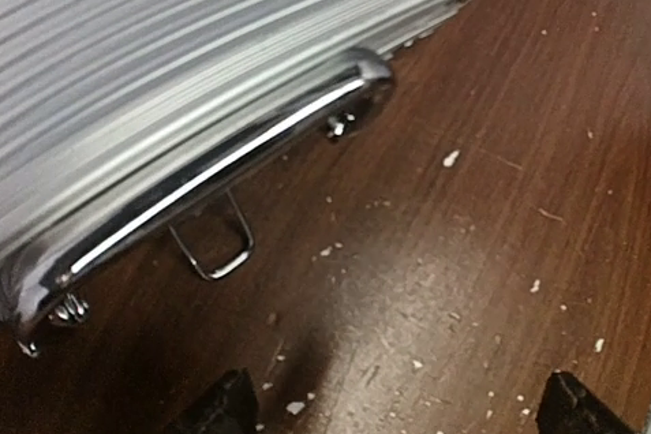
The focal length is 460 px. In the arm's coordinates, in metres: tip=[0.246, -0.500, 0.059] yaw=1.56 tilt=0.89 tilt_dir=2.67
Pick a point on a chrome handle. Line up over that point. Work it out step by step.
Chrome handle: pixel (362, 73)
Spot straight below the gripper: (329, 375)
Error right in the image ~ -0.019 m, ignoring height (the point only appears right of the landing spot because of the viewpoint)
Error up in the image ~ 0.066 m
Image right, in the arm's axes = (cos(yaw), sin(yaw)) = (cos(1.56), sin(1.56)) = (0.011, 1.000)
Image up, in the arm's axes = (-sin(yaw), cos(yaw)) = (-1.000, 0.011)
Move = error right * image right + error up * image up = -0.019 * (0.011, 1.000) + 0.066 * (-1.000, 0.011) = (-0.066, -0.018) m
New position = tip + move = (0.246, -0.500) + (-0.066, -0.018) = (0.180, -0.518) m
Distance to move = sqrt((-0.066)**2 + (-0.018)**2) = 0.068 m
Lined up before moving (within 0.02 m)? 0.068 >= 0.02, so no
